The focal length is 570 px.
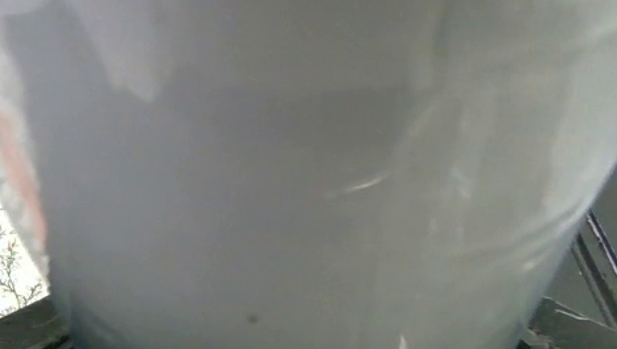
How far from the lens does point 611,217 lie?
0.328 meters

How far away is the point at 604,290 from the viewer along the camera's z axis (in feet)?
0.999

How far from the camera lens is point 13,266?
31.7 centimetres

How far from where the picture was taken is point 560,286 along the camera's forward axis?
307mm

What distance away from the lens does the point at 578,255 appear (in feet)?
1.039

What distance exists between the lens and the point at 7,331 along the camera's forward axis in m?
0.085
